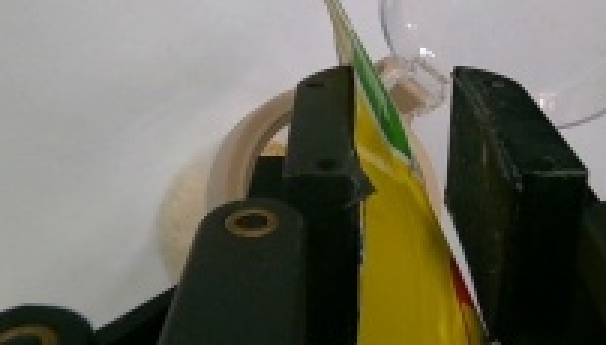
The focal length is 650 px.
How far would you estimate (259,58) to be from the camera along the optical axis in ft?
1.03

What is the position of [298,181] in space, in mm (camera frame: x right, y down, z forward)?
(0, 1, 82)

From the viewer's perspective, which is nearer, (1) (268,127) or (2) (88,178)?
(1) (268,127)

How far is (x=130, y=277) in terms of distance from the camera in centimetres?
27.3

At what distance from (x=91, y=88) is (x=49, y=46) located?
0.080 feet

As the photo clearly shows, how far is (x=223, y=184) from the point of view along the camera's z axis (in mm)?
202

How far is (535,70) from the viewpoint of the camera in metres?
0.20

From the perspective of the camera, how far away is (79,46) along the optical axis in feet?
0.92

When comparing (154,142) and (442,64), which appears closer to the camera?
(442,64)

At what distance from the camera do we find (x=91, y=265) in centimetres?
26.8

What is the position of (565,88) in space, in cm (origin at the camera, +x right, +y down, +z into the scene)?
(8.2, -2.6, 19.6)

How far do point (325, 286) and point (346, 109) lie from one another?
2.8cm

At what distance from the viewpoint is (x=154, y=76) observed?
0.29 meters

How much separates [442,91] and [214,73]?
12.2 centimetres

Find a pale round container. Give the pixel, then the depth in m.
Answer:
(229, 160), 0.204 m

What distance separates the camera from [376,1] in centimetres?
34.7

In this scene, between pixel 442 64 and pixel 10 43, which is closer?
pixel 442 64

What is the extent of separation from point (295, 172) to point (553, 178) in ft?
0.10
